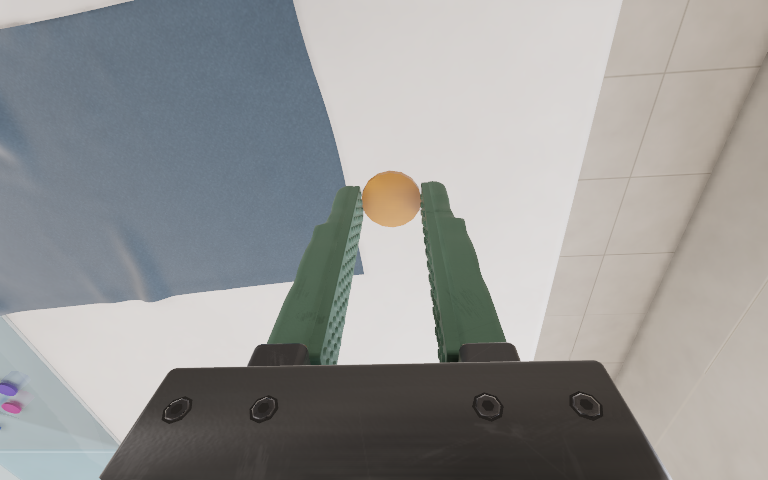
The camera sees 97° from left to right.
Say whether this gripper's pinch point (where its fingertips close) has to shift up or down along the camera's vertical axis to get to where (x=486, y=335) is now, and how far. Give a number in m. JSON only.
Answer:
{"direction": "down", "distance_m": 0.042}

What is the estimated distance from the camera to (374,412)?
0.181 feet

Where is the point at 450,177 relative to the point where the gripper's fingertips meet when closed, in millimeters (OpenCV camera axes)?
(59, -39, 152)

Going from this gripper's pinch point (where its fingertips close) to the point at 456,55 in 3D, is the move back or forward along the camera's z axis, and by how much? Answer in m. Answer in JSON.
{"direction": "forward", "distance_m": 0.098}

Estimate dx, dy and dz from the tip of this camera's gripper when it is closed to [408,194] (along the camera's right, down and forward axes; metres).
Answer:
(0.008, -0.002, -0.005)

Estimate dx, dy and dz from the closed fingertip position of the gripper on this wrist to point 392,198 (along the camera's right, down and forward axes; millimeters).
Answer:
(0, 0, -4)

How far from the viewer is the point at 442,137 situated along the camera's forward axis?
30.0 cm

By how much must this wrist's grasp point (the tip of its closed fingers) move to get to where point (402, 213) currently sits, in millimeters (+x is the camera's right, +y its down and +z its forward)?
(5, 7, 0)

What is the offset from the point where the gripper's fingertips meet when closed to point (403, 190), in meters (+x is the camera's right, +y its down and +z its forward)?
(0.006, -0.004, -0.006)

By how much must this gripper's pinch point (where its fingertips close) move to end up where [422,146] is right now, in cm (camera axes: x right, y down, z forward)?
(3.1, -6.4, 13.7)

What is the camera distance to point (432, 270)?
0.110 metres

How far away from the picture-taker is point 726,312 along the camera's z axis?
1028 millimetres

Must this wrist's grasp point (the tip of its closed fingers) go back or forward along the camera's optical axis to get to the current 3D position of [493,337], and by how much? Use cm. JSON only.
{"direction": "back", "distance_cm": 8.8}

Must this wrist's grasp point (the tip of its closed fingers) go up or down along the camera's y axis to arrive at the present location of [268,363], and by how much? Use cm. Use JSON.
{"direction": "down", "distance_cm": 4.7}

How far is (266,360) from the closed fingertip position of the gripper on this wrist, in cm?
10.7

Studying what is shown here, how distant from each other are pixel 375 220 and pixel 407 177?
27mm

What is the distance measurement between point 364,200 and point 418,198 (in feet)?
0.085

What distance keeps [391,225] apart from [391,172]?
1.09 inches

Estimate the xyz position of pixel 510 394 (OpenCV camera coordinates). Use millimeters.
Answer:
(21, 25, 56)

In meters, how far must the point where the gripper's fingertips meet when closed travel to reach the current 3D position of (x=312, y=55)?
0.173
